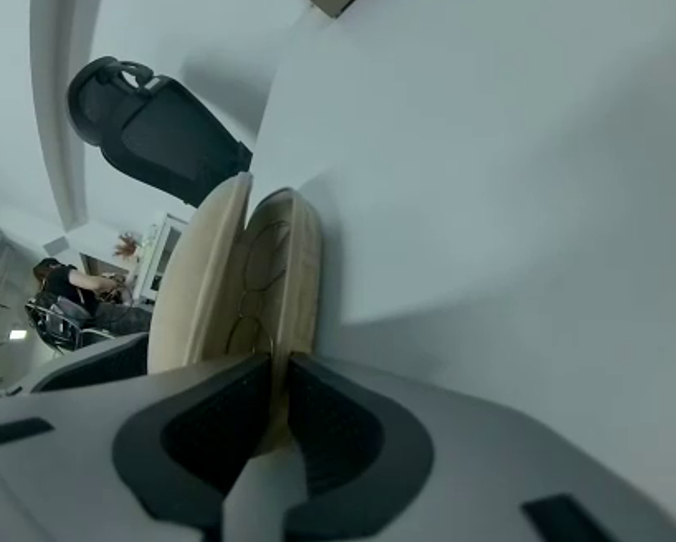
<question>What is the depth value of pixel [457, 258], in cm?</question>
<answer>Maybe 9.5 cm.</answer>
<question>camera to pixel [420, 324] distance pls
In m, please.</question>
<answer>0.099 m or so.</answer>
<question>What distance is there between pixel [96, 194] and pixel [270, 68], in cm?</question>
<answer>roughly 148.4 cm</answer>
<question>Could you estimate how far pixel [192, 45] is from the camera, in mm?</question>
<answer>About 486 mm from the camera.</answer>
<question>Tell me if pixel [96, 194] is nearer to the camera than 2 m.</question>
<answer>yes</answer>
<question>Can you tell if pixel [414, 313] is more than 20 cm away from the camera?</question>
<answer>no</answer>
